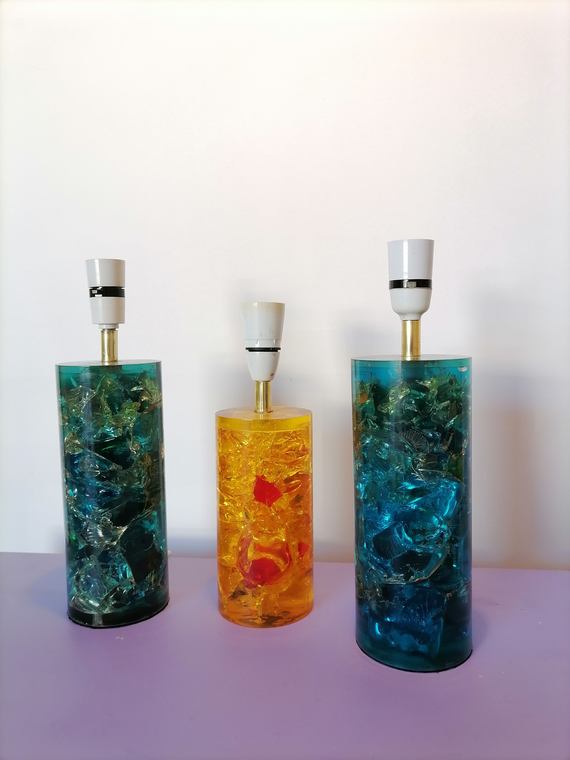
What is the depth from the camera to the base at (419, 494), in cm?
50.3
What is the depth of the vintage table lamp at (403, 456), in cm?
49.9
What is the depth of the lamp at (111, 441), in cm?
57.6
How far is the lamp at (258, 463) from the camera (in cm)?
57.3
